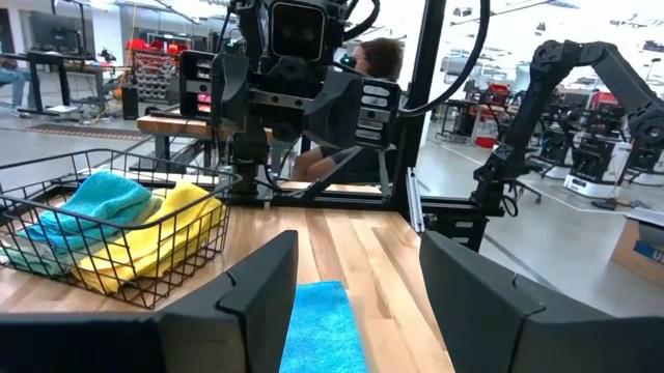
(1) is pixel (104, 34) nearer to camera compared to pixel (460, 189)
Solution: Nope.
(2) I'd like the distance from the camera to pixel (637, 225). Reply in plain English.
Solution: Maybe 2.81m.
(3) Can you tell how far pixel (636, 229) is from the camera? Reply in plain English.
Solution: Roughly 2.81m from the viewpoint.
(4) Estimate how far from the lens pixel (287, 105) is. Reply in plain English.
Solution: The depth is 0.29m.
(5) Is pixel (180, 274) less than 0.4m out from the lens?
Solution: Nope.
